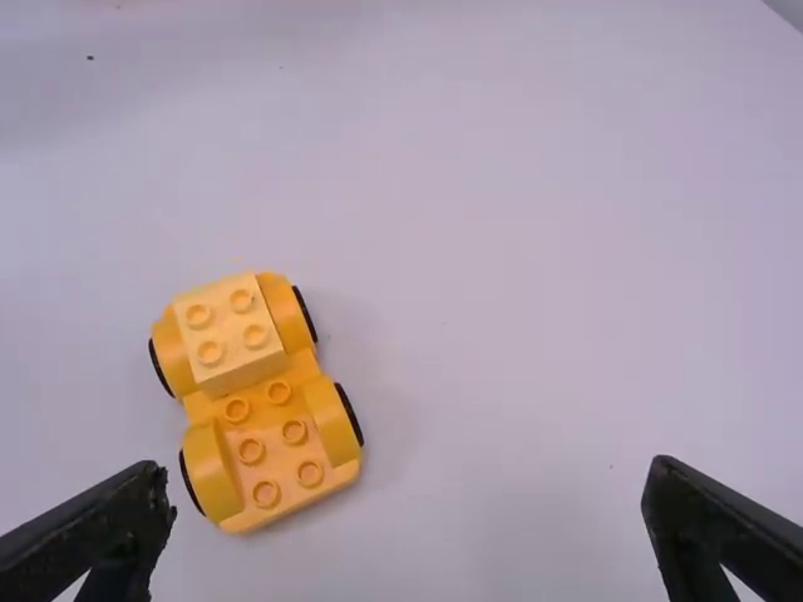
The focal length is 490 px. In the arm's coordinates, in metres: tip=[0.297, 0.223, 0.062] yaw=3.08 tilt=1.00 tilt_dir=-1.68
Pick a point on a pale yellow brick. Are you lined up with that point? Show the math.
Pale yellow brick: at (230, 332)
Where the gripper would land if lowered vertically: (390, 541)
Offset right in the image: about -0.059 m
Offset up in the image: about 0.064 m
Image right, in the arm's axes = (cos(yaw), sin(yaw)) = (cos(3.08), sin(3.08)) = (-0.998, 0.062)
Image up, in the arm's axes = (-sin(yaw), cos(yaw)) = (-0.062, -0.998)
Move = offset right * image right + offset up * image up = -0.059 * (-0.998, 0.062) + 0.064 * (-0.062, -0.998) = (0.055, -0.068) m
New position = tip + move = (0.297, 0.223) + (0.055, -0.068) = (0.352, 0.155) m
Length of the move = sqrt(0.055^2 + (-0.068)^2) = 0.087 m
Lined up (within 0.02 m)? 0.087 >= 0.02, so no
